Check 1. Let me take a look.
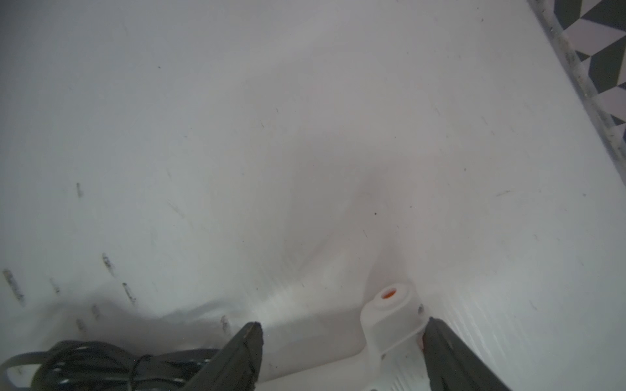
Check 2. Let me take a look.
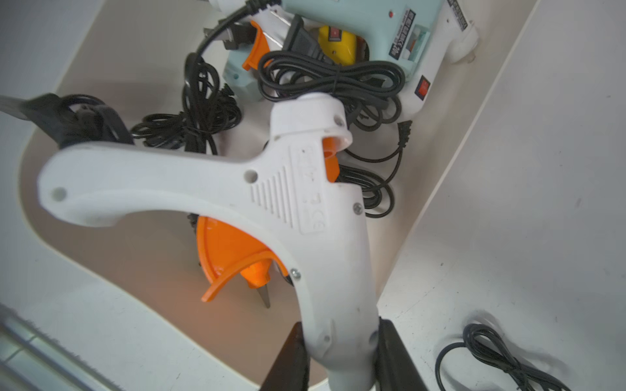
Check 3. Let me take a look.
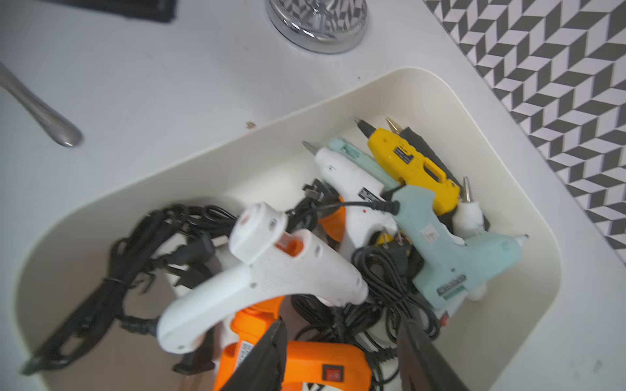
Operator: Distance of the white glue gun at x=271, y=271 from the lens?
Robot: 13.2 centimetres
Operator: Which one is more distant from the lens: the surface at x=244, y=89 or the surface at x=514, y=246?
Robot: The surface at x=244, y=89
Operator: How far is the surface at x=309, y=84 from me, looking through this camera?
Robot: 28.3 centimetres
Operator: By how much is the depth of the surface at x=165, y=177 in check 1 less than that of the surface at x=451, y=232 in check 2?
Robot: 9.4 centimetres
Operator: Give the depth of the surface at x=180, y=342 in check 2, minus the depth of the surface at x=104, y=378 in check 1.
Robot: 13.5 centimetres
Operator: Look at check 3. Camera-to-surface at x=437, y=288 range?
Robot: 17.5 centimetres
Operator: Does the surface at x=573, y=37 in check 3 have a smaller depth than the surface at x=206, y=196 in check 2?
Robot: No
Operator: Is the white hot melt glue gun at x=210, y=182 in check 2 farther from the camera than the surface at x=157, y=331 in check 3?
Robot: No
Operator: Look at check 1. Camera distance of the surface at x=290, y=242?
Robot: 10.7 centimetres
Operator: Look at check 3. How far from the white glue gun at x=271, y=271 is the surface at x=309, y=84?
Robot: 23.4 centimetres
